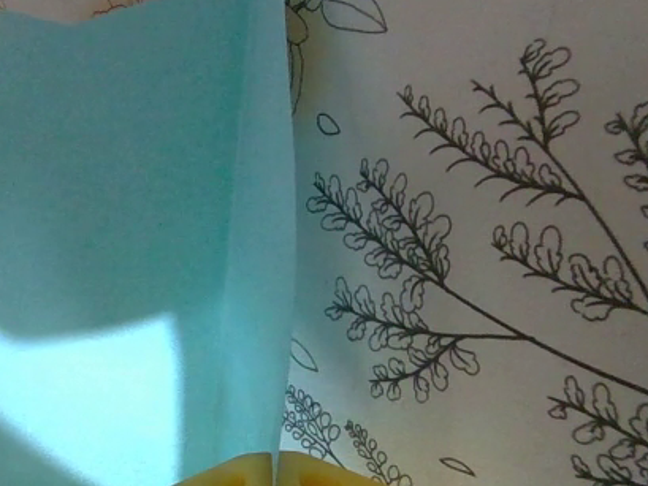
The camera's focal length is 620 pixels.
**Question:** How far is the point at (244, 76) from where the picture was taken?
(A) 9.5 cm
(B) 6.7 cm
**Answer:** A

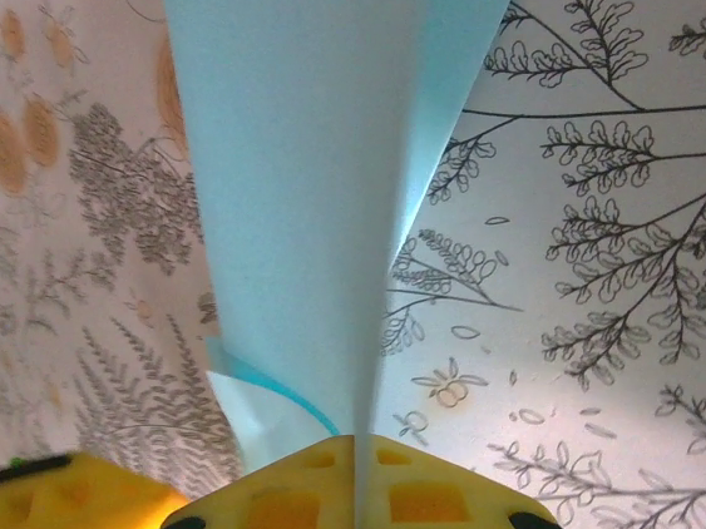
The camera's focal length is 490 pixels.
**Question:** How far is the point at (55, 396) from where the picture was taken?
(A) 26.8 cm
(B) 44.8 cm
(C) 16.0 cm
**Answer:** A

